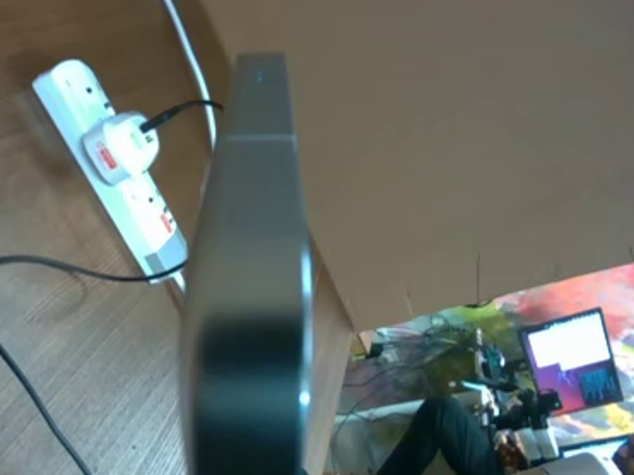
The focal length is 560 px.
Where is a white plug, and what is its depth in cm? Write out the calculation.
Location: (122, 149)
Endpoints: (106, 118), (139, 173)
Size in the image = sqrt((139 - 106)**2 + (173 - 118)**2) = 64 px
True size ~ 5.1 cm
Distance from the camera = focal length * true size / size in the image = 560 * 5.1 / 64 = 44.6 cm
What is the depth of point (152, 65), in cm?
62.7
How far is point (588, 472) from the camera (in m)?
0.13
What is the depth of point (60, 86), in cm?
45.3
